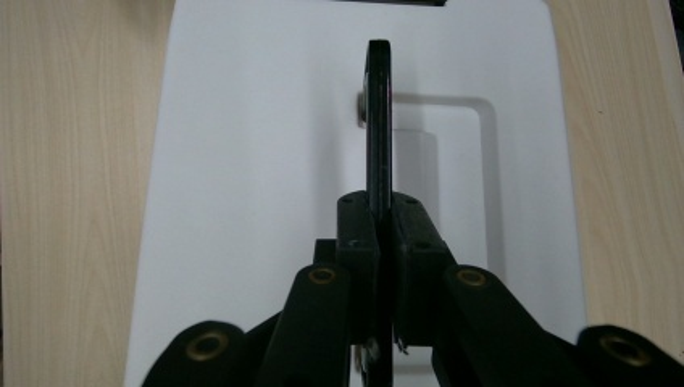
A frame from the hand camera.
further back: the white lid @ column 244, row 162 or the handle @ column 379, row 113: the white lid
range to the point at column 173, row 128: 150 mm
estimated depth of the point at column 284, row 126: 157 mm
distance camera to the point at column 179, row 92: 153 mm
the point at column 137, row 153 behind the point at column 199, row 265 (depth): 144 mm
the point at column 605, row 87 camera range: 318 mm
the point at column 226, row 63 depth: 157 mm
